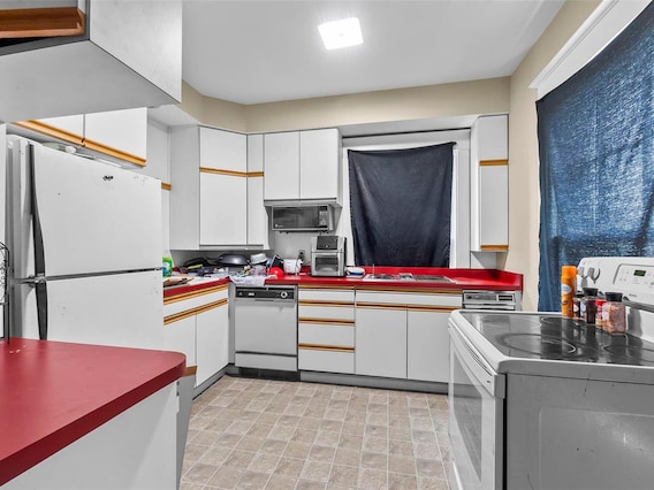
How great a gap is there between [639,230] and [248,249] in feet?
9.31

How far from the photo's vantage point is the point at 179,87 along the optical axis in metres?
0.99

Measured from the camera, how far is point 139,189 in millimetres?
1663

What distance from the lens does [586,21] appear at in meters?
1.56

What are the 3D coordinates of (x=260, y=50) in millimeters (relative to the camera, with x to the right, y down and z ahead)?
(-488, -1439, 2349)

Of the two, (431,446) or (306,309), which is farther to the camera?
(306,309)

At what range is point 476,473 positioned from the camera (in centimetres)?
108

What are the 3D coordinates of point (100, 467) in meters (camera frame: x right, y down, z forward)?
(-0.40, 0.40, 0.57)

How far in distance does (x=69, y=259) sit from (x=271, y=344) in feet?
5.93

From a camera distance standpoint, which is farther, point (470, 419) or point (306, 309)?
point (306, 309)

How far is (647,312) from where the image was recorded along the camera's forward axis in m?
1.10

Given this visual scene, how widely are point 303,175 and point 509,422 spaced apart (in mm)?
2619

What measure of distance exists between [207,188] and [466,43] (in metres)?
2.44

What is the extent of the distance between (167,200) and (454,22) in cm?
275

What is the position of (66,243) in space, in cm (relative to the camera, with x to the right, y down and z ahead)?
(-107, -1, 131)

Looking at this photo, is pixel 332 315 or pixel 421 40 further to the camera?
pixel 332 315

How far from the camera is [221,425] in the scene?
82.8 inches

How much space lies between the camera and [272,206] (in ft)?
10.5

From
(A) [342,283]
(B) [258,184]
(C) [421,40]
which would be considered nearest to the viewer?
(C) [421,40]

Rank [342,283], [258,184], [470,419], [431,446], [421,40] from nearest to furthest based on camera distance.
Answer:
1. [470,419]
2. [431,446]
3. [421,40]
4. [342,283]
5. [258,184]

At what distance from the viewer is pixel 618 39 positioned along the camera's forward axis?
55.4 inches

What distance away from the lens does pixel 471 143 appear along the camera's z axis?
10.1 ft

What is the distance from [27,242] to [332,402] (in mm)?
2081
